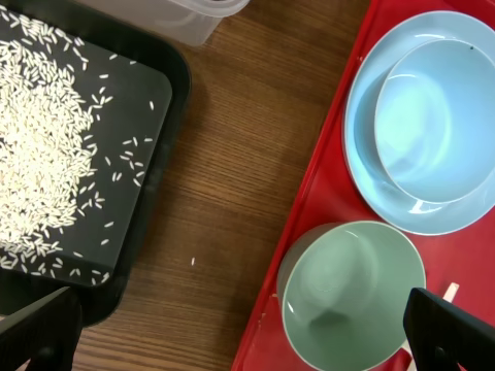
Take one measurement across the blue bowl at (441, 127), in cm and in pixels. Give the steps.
Physical size ≈ 12.7 cm
Edges: (442, 39), (442, 202)
Size in pixels = 202 - 39 = 163 px
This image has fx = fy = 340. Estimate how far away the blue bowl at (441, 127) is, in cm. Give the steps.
Distance from the camera = focal length × physical size / size in pixels = 340 × 12.7 / 163 = 26.5 cm
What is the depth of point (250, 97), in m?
0.258
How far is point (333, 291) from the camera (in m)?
0.291
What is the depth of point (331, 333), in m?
0.286
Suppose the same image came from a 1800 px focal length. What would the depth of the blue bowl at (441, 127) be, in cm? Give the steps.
Distance from the camera = focal length × physical size / size in pixels = 1800 × 12.7 / 163 = 140.2 cm
